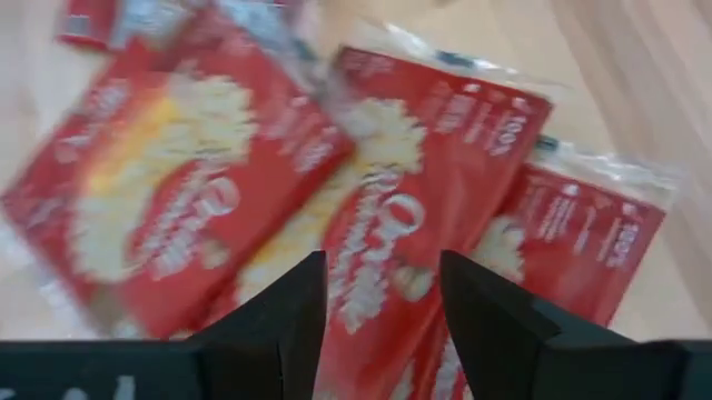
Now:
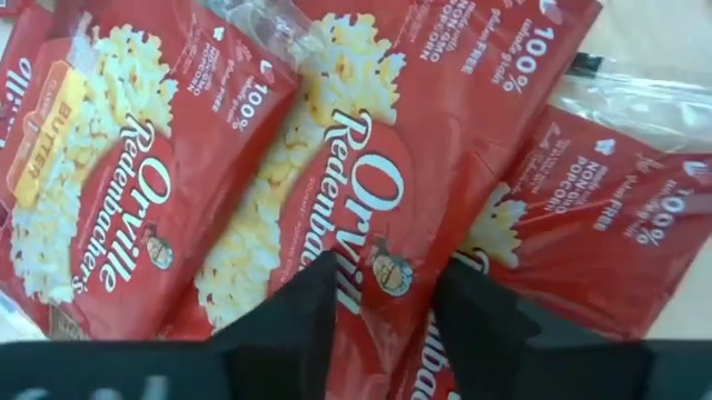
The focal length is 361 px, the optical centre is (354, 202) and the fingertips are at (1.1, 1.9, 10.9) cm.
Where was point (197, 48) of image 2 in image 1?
[279, 106]
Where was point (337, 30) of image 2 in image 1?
[376, 110]
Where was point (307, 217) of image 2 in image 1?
[341, 240]
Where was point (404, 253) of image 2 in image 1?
[422, 265]
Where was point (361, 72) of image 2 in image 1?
[392, 138]
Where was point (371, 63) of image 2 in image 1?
[400, 133]
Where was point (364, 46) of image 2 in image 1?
[395, 121]
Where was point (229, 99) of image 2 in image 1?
[297, 147]
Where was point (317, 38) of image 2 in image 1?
[363, 114]
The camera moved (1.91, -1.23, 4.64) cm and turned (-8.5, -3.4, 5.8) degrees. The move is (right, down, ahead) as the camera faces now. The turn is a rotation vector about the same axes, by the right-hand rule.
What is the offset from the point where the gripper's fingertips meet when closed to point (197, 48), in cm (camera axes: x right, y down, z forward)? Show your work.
Match in image 1: (279, 106)
Lens distortion: small
Without the rotation = (279, 106) rotated by (8.5, 3.4, -5.8) degrees = (285, 55)
Disparity in x = 285 - 197 = 88 px
Pixels from centre = 285 - 354 = -69 px
Depth = (focal length * move right - pixels from centre * move ahead) / disparity = (361 * 1.91 - (-69) * 4.64) / 88 = (689.51 - (-320.16)) / 88 = 1009.67 / 88 = 11.5 cm
Right of the camera = (x - centre x) * depth / focal length = (197 - 354) * 11.5 / 361 = -5.0 cm
Down from the camera = (y - centre y) * depth / focal length = (48 - 202) * 11.5 / 361 = -4.9 cm
Offset = (right, down, depth) - fingertips = (-5.0, -4.9, 11.5) - (1.1, 1.9, 10.9) = (-6.1, -6.8, 0.6) cm
Is that point where the fingertips would close? no
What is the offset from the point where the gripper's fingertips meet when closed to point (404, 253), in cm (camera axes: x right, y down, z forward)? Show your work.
Match in image 1: (422, 265)
Lens distortion: small
Without the rotation = (422, 265) rotated by (8.5, 3.4, -5.8) degrees = (447, 203)
Disparity in y = 203 - 253 = -50 px
Pixels from centre = 203 - 202 = 1 px
Depth = (focal length * move down - pixels from centre * move ahead) / disparity = (361 * (-1.23) - 1 * 4.64) / (-50) = (-444.03 - 4.64) / (-50) = -448.67 / (-50) = 9.0 cm
Right of the camera = (x - centre x) * depth / focal length = (404 - 354) * 9.0 / 361 = 1.2 cm
Down from the camera = (y - centre y) * depth / focal length = (253 - 202) * 9.0 / 361 = 1.3 cm
Offset = (right, down, depth) - fingertips = (1.2, 1.3, 9.0) - (1.1, 1.9, 10.9) = (0.1, -0.6, -1.9) cm
Is that point where the fingertips would close? maybe
